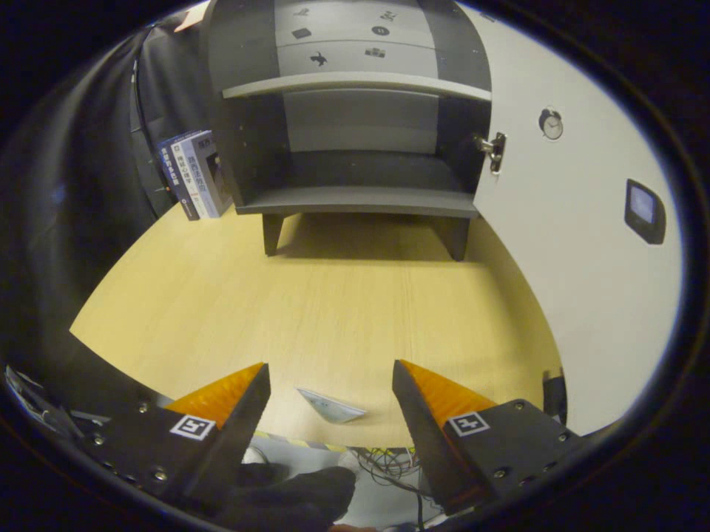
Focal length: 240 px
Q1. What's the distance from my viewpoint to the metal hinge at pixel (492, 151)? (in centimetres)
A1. In this image, the depth of the metal hinge at pixel (492, 151) is roughly 22.9 cm.

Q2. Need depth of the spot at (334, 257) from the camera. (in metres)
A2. The distance between the lens and the spot at (334, 257) is 0.421 m.

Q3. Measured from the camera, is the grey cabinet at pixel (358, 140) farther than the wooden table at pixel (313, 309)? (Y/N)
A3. Y.

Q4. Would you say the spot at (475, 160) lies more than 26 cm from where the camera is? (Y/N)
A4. Y.

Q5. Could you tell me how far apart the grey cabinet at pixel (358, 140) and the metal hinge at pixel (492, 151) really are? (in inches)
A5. As the crow flies, the grey cabinet at pixel (358, 140) to the metal hinge at pixel (492, 151) is 16.4 in.

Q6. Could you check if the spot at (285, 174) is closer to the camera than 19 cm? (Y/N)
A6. N.

